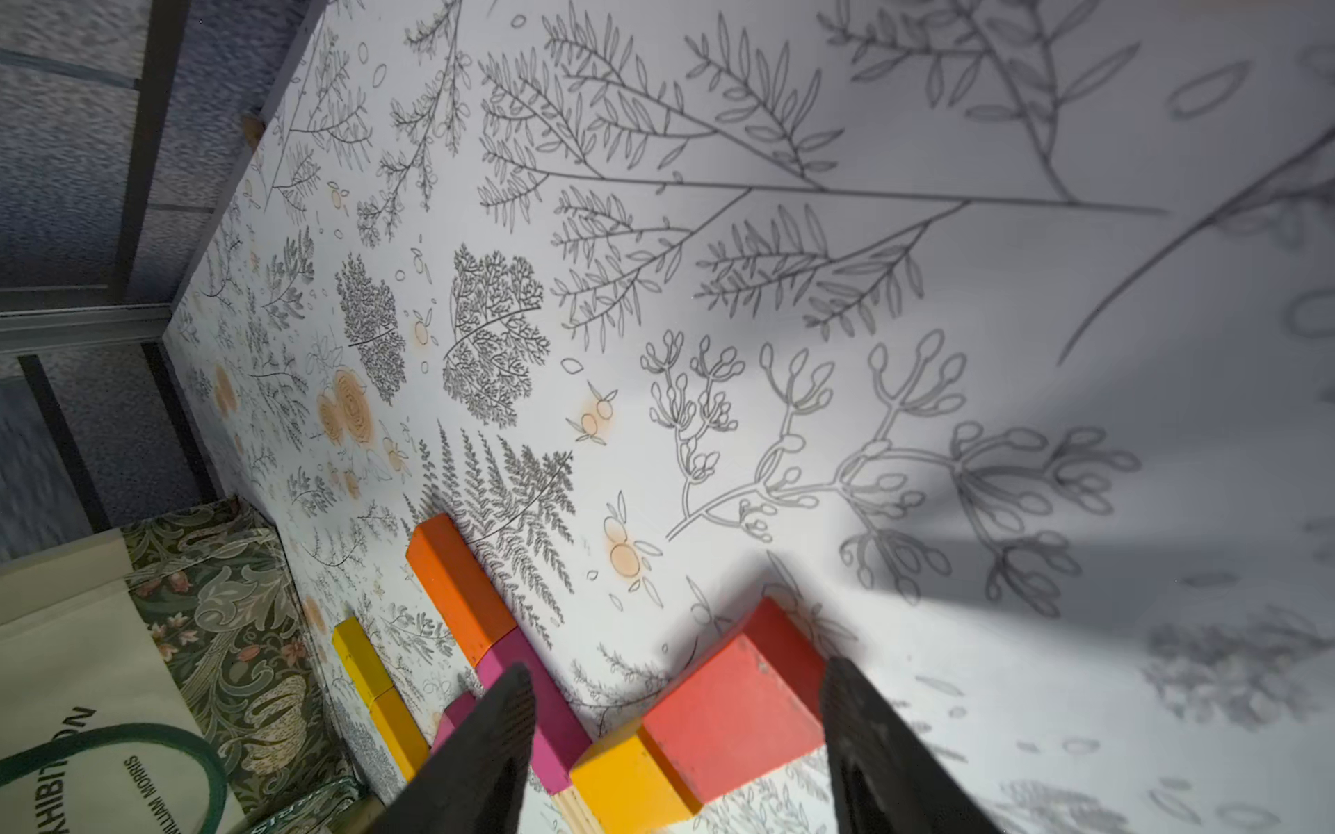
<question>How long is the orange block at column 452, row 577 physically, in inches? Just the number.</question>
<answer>2.3</answer>
